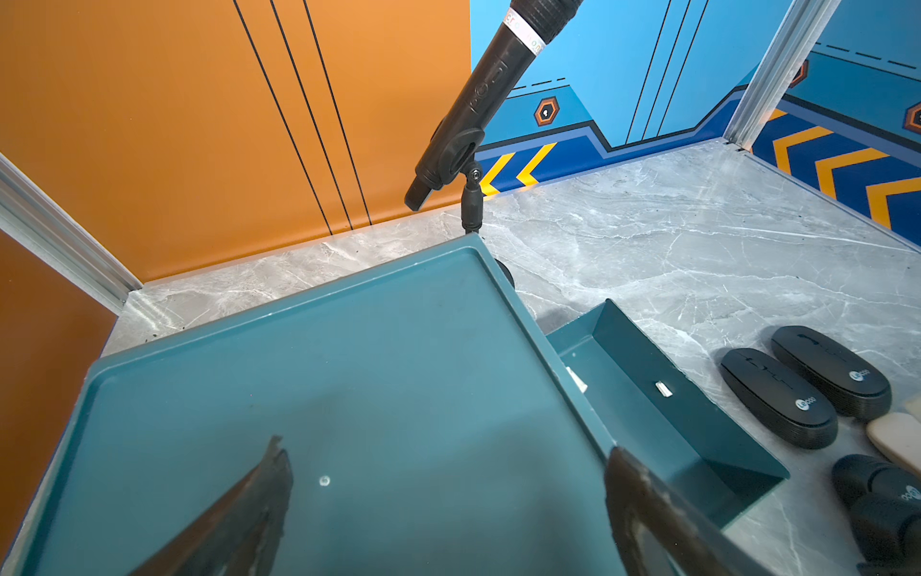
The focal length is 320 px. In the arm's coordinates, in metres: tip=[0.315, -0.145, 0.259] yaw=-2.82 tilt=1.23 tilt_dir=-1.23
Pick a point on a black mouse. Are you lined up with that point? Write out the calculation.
Black mouse: pixel (782, 399)
Where the gripper would land if lowered vertically: (455, 492)
Gap right in the picture ~ 0.310 m
Gap up in the picture ~ 0.110 m
Picture right, in the arm's axes = (cos(yaw), sin(yaw)) = (cos(-2.82), sin(-2.82)) = (-0.949, -0.316)
Picture up, in the arm's axes = (-sin(yaw), cos(yaw)) = (0.316, -0.949)
Move = gap right * picture right + gap up * picture up = 0.310 * (-0.949, -0.316) + 0.110 * (0.316, -0.949) = (-0.259, -0.202) m
Target = tip + move = (0.315, -0.145) + (-0.259, -0.202) = (0.056, -0.347) m
Length of the move = sqrt((-0.259)**2 + (-0.202)**2) = 0.328 m
Lined up (within 0.02 m)? 0.328 >= 0.02, so no
